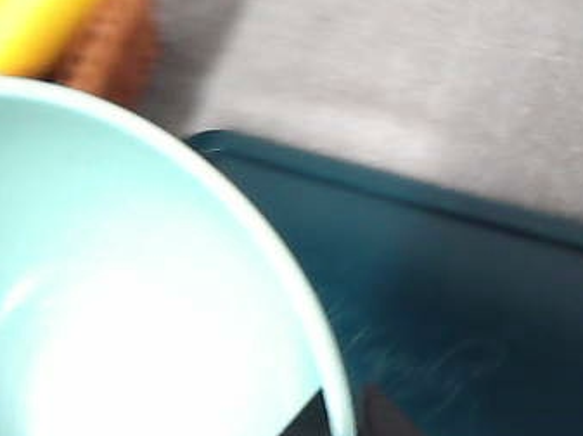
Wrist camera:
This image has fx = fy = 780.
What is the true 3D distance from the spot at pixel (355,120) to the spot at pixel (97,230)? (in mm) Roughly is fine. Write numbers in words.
two hundred thirteen millimetres
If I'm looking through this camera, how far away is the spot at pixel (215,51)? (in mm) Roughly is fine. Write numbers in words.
four hundred three millimetres
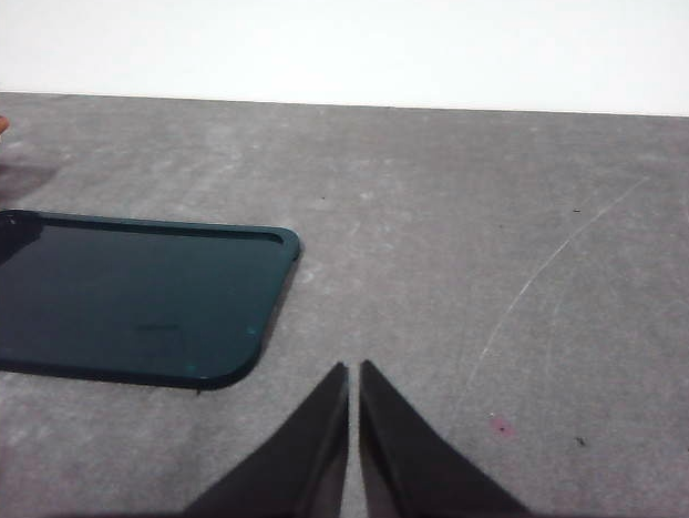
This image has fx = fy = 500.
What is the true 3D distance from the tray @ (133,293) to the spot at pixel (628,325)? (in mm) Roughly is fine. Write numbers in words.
three hundred nineteen millimetres
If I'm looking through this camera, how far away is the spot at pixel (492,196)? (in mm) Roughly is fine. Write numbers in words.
four hundred sixty-one millimetres
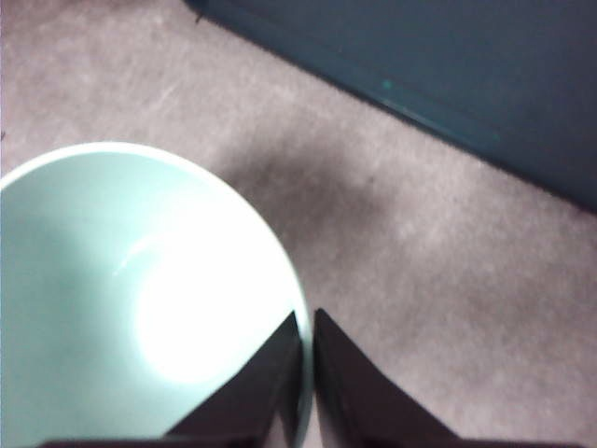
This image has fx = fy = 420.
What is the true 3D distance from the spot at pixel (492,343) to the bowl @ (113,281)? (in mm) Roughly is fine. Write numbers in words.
one hundred fifty millimetres
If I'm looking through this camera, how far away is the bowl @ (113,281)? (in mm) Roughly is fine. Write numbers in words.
one hundred sixty-nine millimetres
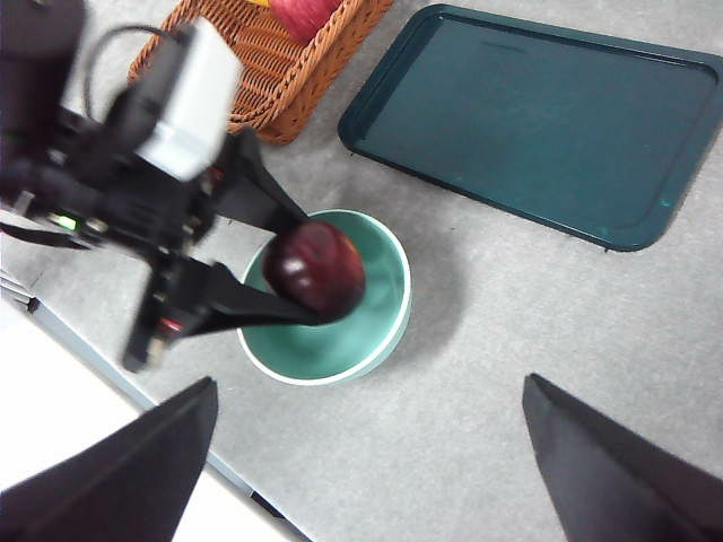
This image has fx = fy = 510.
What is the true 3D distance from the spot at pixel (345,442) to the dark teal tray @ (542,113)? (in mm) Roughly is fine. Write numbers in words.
two hundred seventy-nine millimetres
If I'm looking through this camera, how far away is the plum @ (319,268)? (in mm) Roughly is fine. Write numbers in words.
two hundred eighty-seven millimetres
